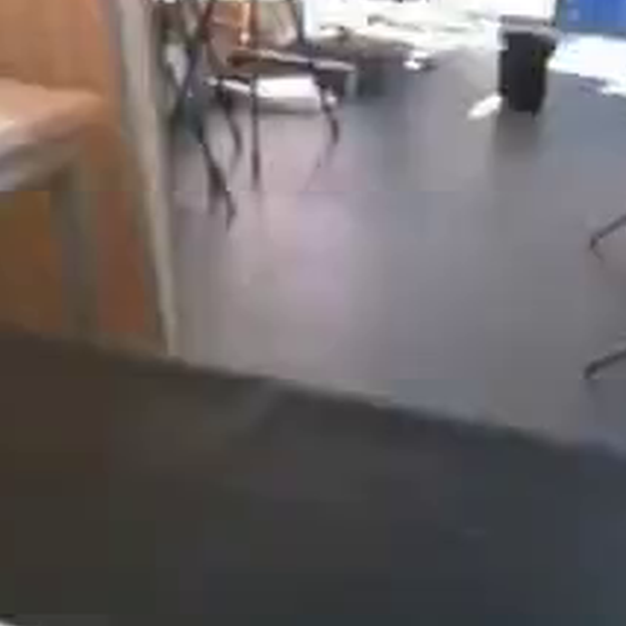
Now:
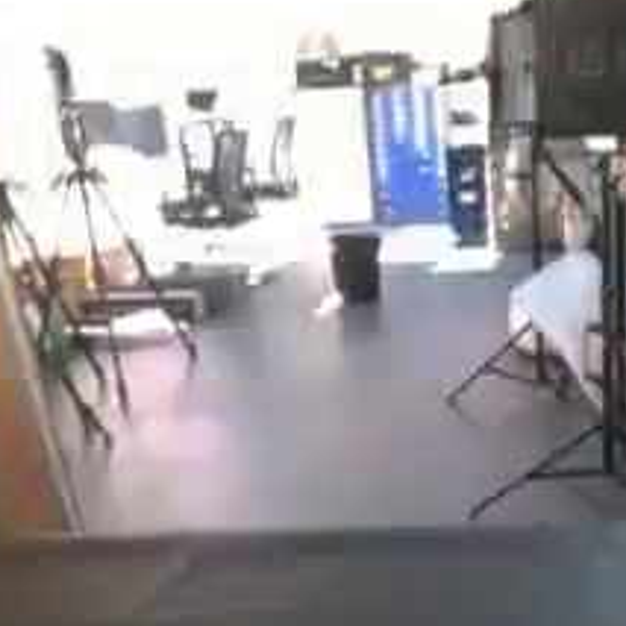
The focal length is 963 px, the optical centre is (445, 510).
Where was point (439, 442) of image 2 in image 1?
[569, 284]
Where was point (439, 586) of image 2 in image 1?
[541, 515]
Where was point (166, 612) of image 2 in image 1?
[221, 473]
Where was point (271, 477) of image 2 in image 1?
[389, 284]
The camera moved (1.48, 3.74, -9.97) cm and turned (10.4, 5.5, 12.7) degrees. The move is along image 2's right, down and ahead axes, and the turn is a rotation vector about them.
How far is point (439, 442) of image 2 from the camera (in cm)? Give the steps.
Match in image 1: (569, 284)
Lens distortion: small
With the camera's turn undone = (569, 284) rotated by (-10.4, -5.5, -12.7) degrees = (442, 451)
Parallax in y = 451 - 442 = 9 px, too small to triangulate
Estimated depth ~ 318.2 cm
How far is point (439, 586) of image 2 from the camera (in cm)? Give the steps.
Match in image 1: (541, 515)
Lens distortion: small
With the camera's turn undone = (541, 515) rotated by (-10.4, -5.5, -12.7) degrees = (468, 679)
Parallax in y = 679 - 586 = 93 px
Pixels from centre = 679 - 510 = 169 px
Depth = (focal length * move down - pixels from centre * move ahead) / parallax = (963 * 3.74 - 169 * (-9.97)) / 93 = (3601.62 - (-1684.93)) / 93 = 5286.55 / 93 = 56.8 cm
